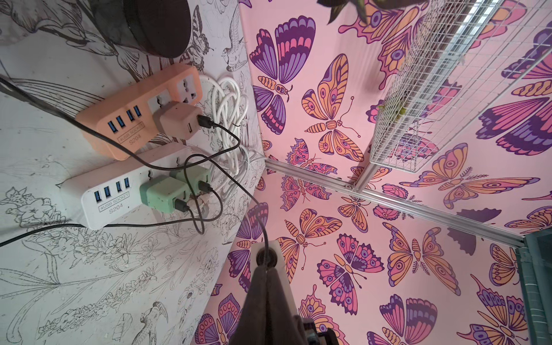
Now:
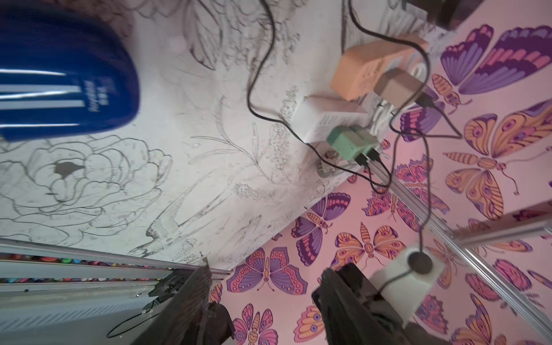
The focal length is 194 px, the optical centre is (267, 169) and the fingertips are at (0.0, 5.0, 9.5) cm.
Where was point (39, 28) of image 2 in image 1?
out of view
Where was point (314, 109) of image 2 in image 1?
[72, 194]
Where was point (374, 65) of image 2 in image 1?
[122, 116]
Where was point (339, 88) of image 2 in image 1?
[103, 153]
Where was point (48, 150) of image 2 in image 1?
out of view
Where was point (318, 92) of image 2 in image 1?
[82, 168]
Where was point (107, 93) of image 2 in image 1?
out of view
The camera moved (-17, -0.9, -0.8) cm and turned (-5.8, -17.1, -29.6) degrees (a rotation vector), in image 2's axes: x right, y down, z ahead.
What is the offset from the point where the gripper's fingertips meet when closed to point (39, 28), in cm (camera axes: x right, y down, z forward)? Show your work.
In image 1: out of view, so can't triangulate
Estimated depth ≈ 7.4 cm
Right of the camera ≈ -8.7 cm
Down from the camera ≈ -5.0 cm
From the fingertips = (right, down, depth) - fingertips = (-8.7, -5.0, 7.4) - (0.0, 5.0, 9.5) = (-8.7, -10.0, -2.1) cm
Is that point where the fingertips would close? no
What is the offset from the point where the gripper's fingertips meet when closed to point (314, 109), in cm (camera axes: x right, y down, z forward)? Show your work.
In image 1: (72, 194)
Lens distortion: small
Corrected for the turn = (72, 194) rotated by (5.8, 17.1, 29.6) degrees = (175, 104)
Disparity in x = 175 - 314 = -139 px
Pixels from centre = 175 - 267 = -92 px
Depth = (focal length × move right - pixels from centre × move ahead) / disparity = (194 × (-17) - (-92) × (-0.8)) / (-139) = (-3298 - 73.6) / (-139) = -3371.6 / (-139) = 24.3 cm
Right of the camera ≈ 5.9 cm
Down from the camera ≈ -7.0 cm
From the fingertips = (right, down, depth) - fingertips = (5.9, -7.0, 24.3) - (0.0, 5.0, 9.5) = (5.9, -12.0, 14.8) cm
Is that point where the fingertips would close? no
